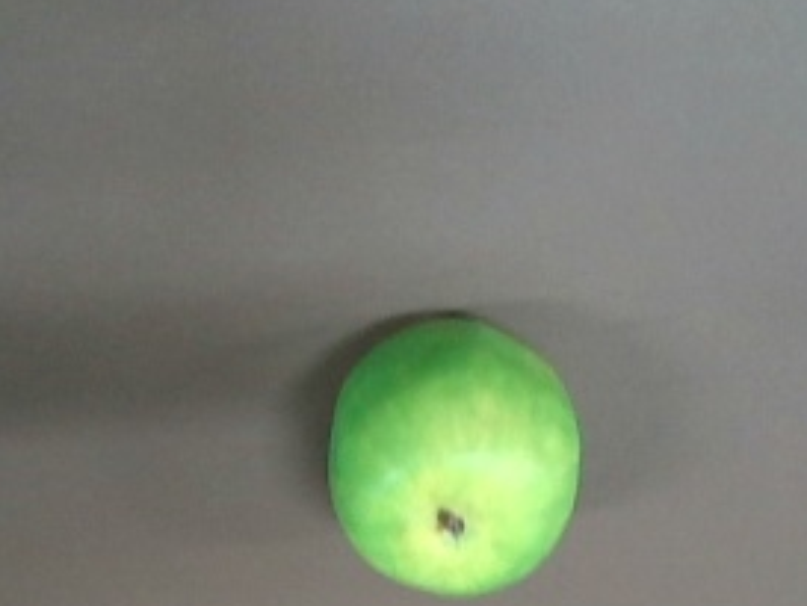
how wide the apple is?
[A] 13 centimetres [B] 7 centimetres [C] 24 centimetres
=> B
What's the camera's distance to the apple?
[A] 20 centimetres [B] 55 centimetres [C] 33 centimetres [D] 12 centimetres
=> C
